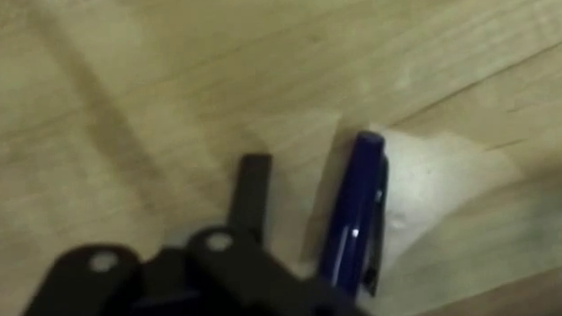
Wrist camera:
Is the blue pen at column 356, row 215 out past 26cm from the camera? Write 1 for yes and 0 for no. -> 0
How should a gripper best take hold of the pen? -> Close the jaws gently across the narrow width of its barrel, near the middle.
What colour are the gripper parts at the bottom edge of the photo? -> Black
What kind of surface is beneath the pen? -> A light wooden surface
